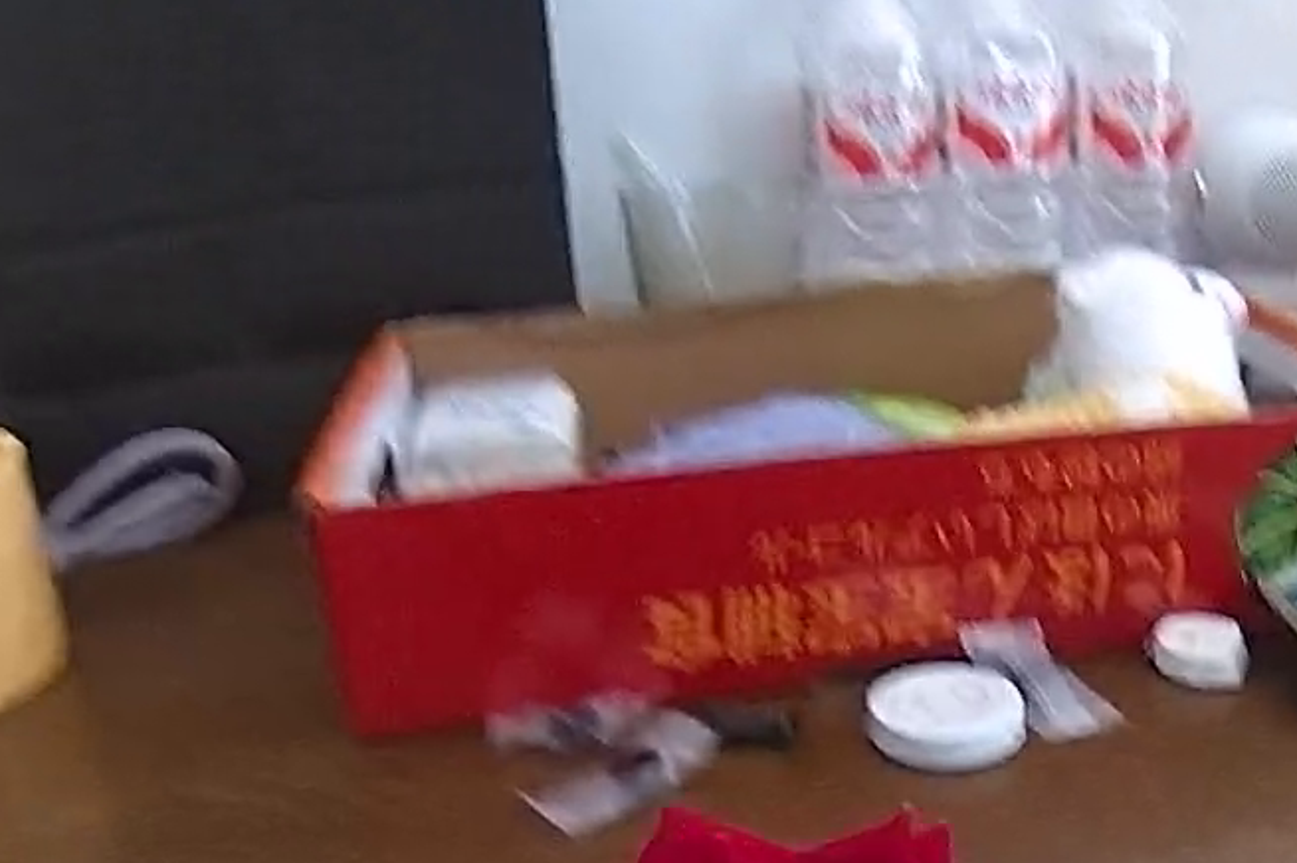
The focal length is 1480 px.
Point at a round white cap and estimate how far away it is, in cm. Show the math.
Position in the image: (945, 717)
Edges: (866, 717), (1026, 717)
Apparent size = 1026 - 866 = 160 px
True size ≈ 4.2 cm
Distance = focal length * true size / apparent size = 1480 * 4.2 / 160 = 38.9 cm
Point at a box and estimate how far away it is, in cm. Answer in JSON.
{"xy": [757, 575], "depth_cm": 40.0}
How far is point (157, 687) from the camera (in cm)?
44.8
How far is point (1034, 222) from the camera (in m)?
0.666
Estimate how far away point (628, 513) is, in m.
0.387
